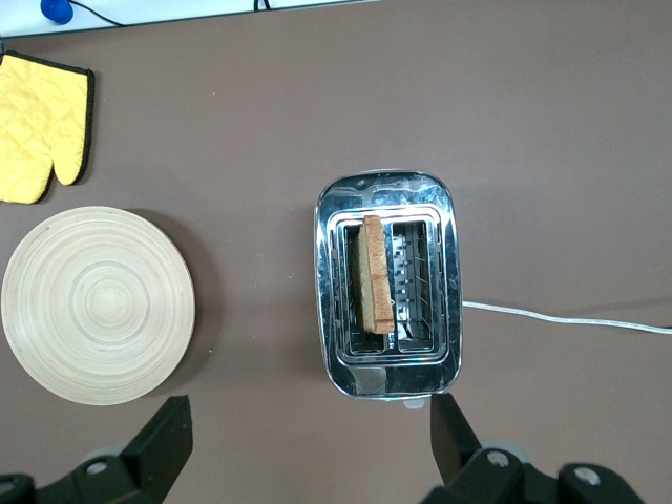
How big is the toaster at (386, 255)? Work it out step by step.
Real size ~ 24.6 cm
Opposite edges: (380, 170), (396, 399)
Apparent size = sqrt((396 - 380)**2 + (399 - 170)**2) = 230 px
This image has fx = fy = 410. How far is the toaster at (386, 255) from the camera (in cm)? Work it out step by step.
Distance = focal length * real size / apparent size = 410 * 24.6 / 230 = 43.9 cm
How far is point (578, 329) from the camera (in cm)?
59.3
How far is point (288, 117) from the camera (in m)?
0.618
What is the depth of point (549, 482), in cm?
10.2
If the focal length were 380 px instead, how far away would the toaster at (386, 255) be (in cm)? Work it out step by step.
Distance = focal length * real size / apparent size = 380 * 24.6 / 230 = 40.6 cm
